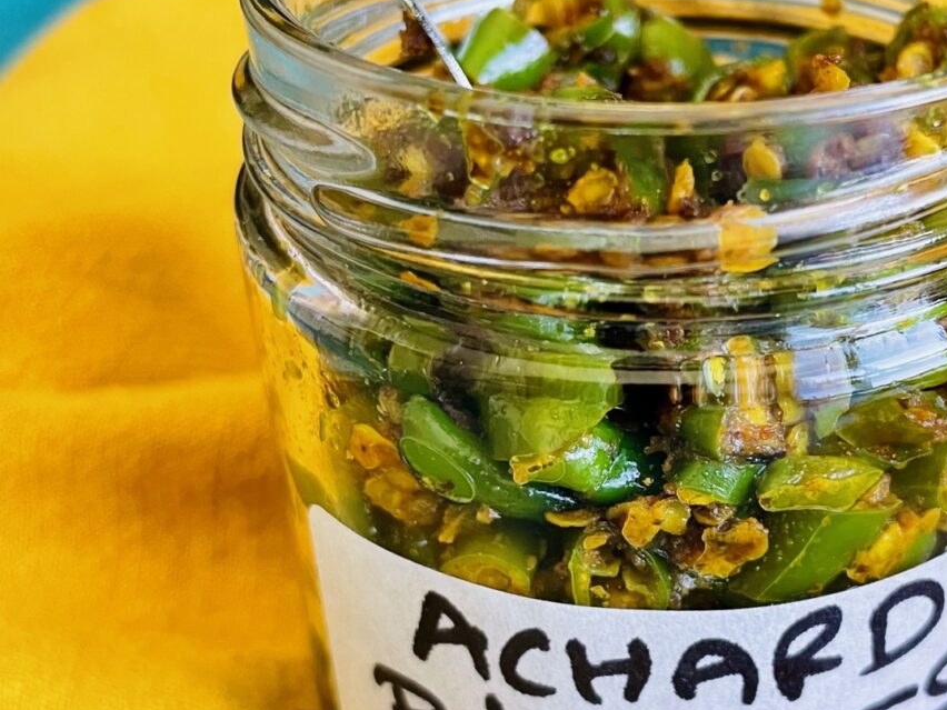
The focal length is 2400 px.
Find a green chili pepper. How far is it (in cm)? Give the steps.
Pixel: (467, 465)
Edge pixels: (405, 426), (542, 515)
Apparent size = √((542 − 405)² + (515 − 426)²) = 163 px
Actual size ≈ 1.3 cm
Distance = focal length × actual size ÷ apparent size = 2400 × 1.3 ÷ 163 = 19.1 cm
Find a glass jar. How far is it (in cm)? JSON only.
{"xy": [673, 376], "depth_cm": 18.7}
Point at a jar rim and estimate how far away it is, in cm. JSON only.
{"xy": [689, 115], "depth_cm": 17.6}
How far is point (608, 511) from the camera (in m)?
0.190
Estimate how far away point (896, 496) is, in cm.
19.6
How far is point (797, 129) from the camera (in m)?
0.178
